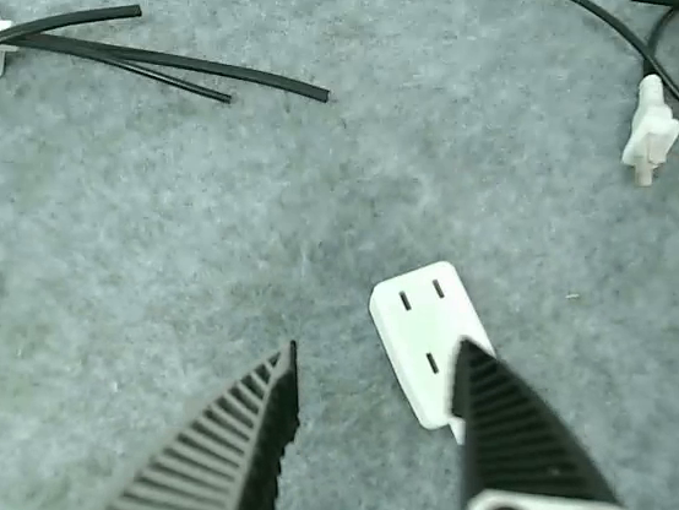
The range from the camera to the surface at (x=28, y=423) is 18.8 centimeters.
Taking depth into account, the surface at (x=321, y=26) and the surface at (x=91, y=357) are 15.0 centimeters apart.
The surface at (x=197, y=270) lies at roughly 20.0 centimeters from the camera.
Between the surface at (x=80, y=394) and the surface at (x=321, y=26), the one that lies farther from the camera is the surface at (x=321, y=26).
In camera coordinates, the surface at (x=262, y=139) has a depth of 20.9 centimeters.
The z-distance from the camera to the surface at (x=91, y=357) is 19.3 centimeters.
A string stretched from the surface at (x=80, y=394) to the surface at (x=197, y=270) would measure 5.6 centimeters.
